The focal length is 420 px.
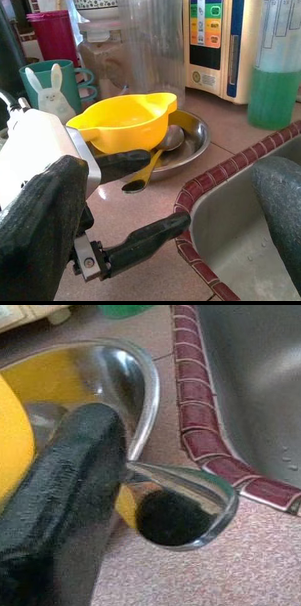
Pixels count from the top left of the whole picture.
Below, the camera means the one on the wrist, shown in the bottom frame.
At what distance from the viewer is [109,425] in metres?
0.09

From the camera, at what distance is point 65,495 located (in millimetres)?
67

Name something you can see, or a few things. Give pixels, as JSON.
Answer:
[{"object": "metal spoon", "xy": [176, 504]}]

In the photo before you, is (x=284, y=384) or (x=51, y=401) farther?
(x=284, y=384)

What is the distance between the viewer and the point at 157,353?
9.33 inches

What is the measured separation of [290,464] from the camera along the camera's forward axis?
0.33 m

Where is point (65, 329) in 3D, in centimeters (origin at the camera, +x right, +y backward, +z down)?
(-6.5, -31.5, -9.6)

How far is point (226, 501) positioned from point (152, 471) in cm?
1.9

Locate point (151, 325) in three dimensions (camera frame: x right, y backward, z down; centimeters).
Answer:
(0.0, -26.8, -8.6)

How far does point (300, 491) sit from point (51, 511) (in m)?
0.09

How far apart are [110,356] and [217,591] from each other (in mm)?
114

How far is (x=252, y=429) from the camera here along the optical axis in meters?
0.36

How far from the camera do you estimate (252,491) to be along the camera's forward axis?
13.3cm

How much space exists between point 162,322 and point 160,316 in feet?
0.03

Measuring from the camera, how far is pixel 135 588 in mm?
128

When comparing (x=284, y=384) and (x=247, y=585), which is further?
(x=284, y=384)

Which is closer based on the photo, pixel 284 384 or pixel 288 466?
pixel 288 466

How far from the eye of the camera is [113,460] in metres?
0.09
